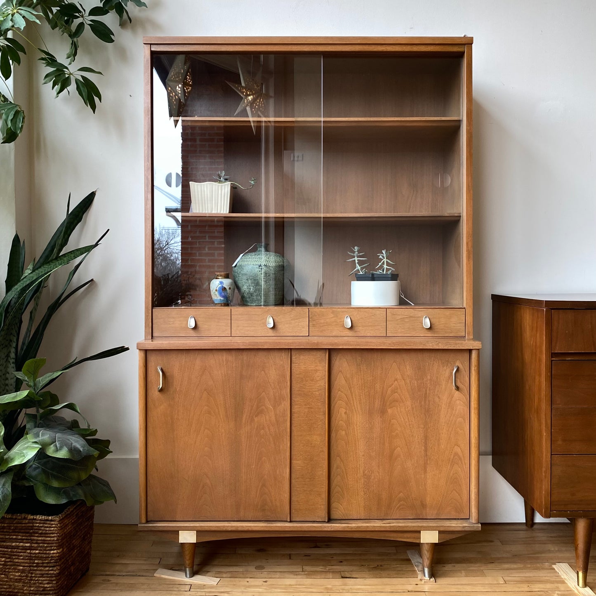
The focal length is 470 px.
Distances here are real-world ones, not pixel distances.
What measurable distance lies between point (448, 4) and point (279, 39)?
0.96 m

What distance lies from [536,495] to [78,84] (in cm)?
249

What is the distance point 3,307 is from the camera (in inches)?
70.1

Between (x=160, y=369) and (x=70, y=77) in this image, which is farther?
(x=70, y=77)

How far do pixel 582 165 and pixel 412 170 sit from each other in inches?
36.6

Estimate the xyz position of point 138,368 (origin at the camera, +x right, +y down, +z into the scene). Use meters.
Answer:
(-0.60, 0.27, 1.77)

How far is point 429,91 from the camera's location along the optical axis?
1.86 m

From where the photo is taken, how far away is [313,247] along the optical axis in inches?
74.2

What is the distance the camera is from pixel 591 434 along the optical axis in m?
1.68

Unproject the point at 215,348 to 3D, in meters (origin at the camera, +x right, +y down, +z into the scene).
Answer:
(-0.31, 0.19, 1.75)

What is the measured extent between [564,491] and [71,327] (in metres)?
2.19

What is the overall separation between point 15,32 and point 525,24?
2321 millimetres

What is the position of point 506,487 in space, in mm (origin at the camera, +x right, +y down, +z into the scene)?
(983, 894, 2217)

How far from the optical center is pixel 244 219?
6.14ft

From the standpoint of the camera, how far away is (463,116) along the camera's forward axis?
5.93 feet

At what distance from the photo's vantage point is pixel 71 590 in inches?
67.5

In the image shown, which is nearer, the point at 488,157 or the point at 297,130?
the point at 297,130

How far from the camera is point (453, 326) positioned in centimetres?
179

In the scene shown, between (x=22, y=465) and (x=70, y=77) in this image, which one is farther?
(x=70, y=77)

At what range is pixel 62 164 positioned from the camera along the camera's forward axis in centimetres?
222

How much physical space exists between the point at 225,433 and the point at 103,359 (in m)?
0.85
